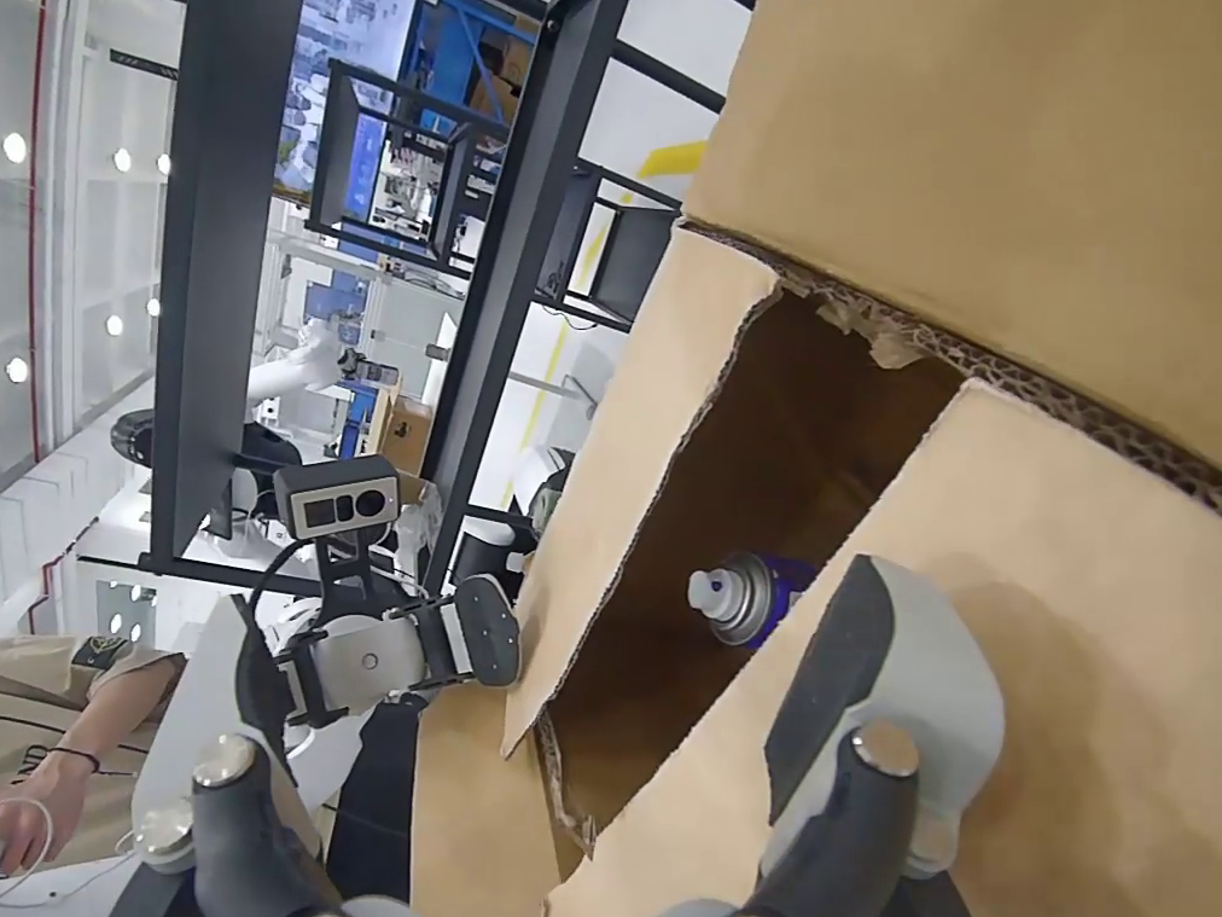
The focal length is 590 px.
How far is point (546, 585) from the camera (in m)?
0.317
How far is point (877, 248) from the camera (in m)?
0.147
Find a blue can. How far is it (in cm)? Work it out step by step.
Position in the image: (734, 602)
Edge pixels: (710, 628), (770, 556)
Span in the image = sqrt((770 - 710)^2 + (628 - 556)^2) = 94 px
Real span ≈ 4.1 cm
Depth = focal length * real span / span in the image = 590 * 4.1 / 94 = 25.7 cm
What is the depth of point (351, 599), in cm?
34.4
